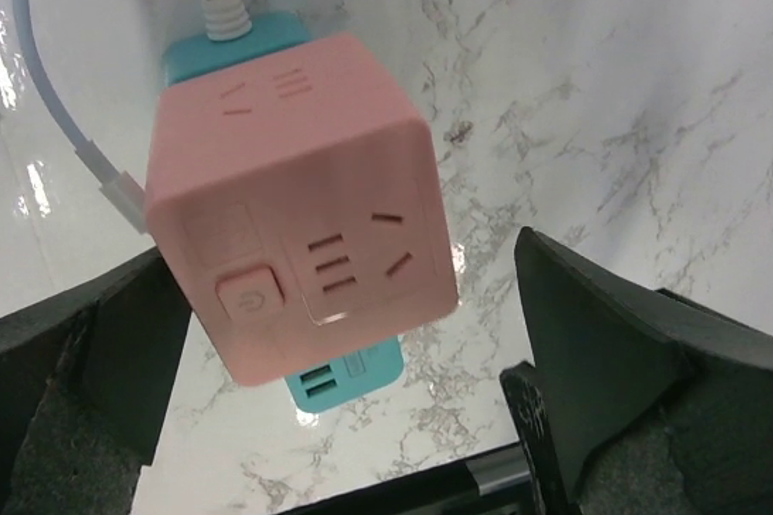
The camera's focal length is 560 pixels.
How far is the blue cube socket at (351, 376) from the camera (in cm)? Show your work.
Real size ≈ 4.8 cm
Edge pixels: (294, 398), (402, 357)
Apparent size = sqrt((402 - 294)^2 + (398 - 357)^2) = 116 px
Depth = focal length * real size / apparent size = 560 * 4.8 / 116 = 23.2 cm
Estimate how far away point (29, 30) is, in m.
0.16
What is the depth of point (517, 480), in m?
0.38
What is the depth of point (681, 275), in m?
0.32
